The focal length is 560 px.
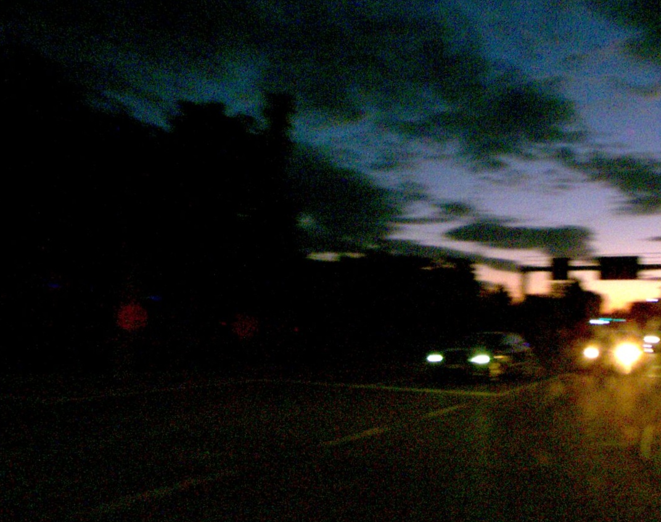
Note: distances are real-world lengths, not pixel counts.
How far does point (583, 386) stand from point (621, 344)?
4.61 meters

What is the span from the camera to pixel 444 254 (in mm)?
48010

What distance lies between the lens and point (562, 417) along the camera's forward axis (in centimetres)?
952

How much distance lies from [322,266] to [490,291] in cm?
1779

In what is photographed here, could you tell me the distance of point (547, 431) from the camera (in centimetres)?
828

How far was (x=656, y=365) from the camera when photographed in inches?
874

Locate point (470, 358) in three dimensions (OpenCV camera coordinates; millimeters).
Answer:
(3952, 2630, 14712)

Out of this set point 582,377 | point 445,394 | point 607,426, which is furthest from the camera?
point 582,377

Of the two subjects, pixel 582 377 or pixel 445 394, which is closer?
pixel 445 394

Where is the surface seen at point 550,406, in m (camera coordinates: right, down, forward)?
(4.67, 2.99, 10.92)

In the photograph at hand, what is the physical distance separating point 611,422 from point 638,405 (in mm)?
2587

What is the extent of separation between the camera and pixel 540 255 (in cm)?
5351

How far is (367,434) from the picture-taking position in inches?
332

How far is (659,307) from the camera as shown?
36609 millimetres

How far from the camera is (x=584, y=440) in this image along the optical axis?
7.63 metres

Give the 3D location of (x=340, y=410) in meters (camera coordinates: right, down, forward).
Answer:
(0.30, 2.94, 10.91)

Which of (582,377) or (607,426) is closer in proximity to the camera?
(607,426)

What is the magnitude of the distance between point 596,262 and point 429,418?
4727cm

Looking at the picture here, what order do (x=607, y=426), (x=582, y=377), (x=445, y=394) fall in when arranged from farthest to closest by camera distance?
(x=582, y=377), (x=445, y=394), (x=607, y=426)

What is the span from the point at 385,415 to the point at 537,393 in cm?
514

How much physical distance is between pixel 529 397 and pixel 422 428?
4.94 meters

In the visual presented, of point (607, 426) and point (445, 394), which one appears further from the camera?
point (445, 394)

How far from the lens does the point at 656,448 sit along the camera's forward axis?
6.93 metres
